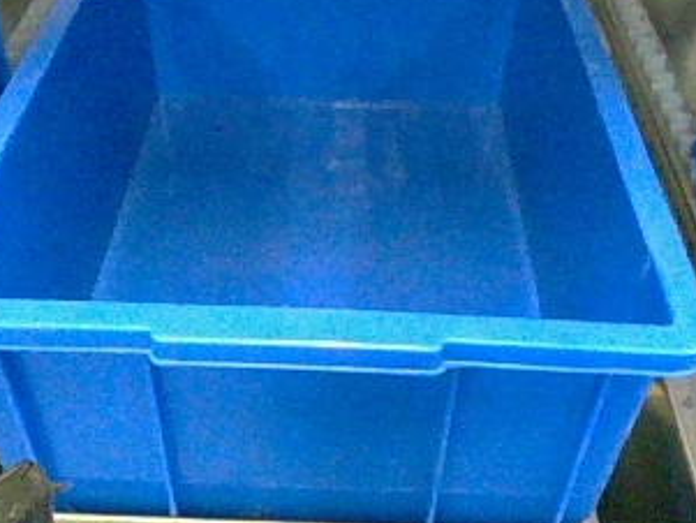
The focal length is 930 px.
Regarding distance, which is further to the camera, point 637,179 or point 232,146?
point 232,146

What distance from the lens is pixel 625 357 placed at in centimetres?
37.1

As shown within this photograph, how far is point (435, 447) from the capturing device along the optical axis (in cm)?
42.9

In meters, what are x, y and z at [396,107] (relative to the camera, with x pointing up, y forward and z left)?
(0.142, 0.864, -0.045)

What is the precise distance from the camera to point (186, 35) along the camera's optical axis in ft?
2.72

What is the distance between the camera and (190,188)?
0.74 metres

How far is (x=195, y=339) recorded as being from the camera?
36.5 cm

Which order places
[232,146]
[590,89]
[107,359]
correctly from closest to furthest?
[107,359] → [590,89] → [232,146]

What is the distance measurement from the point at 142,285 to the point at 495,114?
14.72 inches

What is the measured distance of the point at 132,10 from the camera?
2.491ft

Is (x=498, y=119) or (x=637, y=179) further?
(x=498, y=119)

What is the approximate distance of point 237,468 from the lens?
0.45m

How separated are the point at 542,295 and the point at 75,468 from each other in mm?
330

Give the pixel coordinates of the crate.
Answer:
(290, 334)

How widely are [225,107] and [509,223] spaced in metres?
0.30

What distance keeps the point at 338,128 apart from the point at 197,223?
188 mm

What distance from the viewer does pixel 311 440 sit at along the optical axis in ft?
1.40

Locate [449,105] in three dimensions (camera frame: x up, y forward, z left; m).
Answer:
(0.144, 0.862, -0.094)
